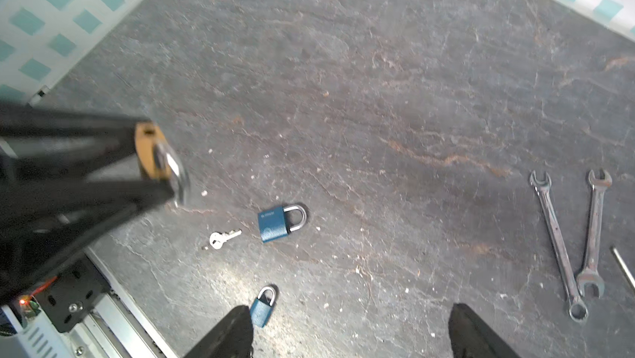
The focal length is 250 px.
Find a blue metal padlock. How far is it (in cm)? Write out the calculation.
Pixel: (271, 219)
Opposite edges: (259, 228), (306, 214)
Apparent span = √((306 - 259)² + (228 - 214)²) = 49 px
Real span ≈ 6.2 cm
Distance from the camera = focal length × real span / apparent span = 250 × 6.2 / 49 = 31.6 cm
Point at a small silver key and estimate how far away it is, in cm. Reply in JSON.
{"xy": [218, 238], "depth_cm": 34.0}
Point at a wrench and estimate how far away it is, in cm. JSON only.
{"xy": [576, 305], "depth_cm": 29.2}
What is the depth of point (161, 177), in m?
0.10
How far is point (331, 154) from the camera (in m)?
0.36
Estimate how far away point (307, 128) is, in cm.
37.2
